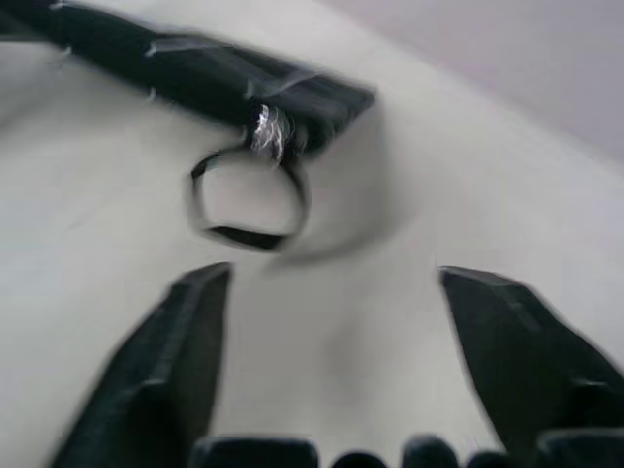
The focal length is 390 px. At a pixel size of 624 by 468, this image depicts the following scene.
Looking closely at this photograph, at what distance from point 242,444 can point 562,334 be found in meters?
0.06

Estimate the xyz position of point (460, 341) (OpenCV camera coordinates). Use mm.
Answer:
(36, 26, 91)

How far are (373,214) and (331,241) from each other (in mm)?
28

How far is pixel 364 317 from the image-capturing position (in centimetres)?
16.8

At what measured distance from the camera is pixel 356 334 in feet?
0.54

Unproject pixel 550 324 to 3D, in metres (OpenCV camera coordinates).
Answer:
(0.043, 0.016, 0.068)

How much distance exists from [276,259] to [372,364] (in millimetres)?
63

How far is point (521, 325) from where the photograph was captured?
6.9cm

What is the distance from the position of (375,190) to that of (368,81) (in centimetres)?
8.8

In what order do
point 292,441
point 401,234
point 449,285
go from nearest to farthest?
1. point 292,441
2. point 449,285
3. point 401,234

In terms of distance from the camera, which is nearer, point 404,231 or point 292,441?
point 292,441

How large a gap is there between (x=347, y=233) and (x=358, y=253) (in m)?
0.01

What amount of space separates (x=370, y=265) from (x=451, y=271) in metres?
0.09

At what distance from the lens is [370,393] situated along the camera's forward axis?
0.15m

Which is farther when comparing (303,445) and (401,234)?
(401,234)

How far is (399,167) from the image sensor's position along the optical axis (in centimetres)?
21.8

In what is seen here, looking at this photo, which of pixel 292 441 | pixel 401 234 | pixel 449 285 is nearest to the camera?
pixel 292 441

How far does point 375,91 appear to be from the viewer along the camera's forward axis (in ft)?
0.81

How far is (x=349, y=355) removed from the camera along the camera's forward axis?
158 mm

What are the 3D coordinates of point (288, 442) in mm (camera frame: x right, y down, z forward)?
(-3, 31, 56)

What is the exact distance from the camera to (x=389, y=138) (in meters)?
0.23

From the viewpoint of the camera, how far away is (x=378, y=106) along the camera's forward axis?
0.791ft
